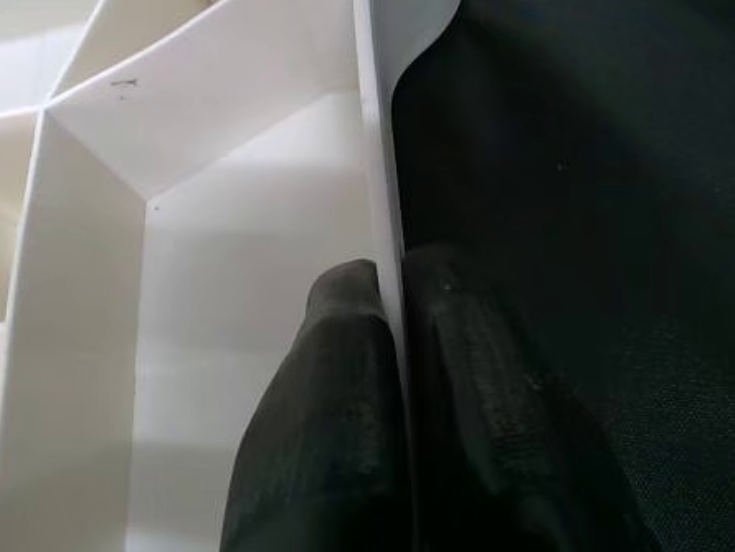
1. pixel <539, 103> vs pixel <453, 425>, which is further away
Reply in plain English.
It would be pixel <539, 103>.
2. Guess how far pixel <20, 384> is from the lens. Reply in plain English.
Approximately 111 mm.
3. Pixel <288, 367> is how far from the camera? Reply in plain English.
Looks like 69 mm.
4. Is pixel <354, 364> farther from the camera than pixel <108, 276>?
no
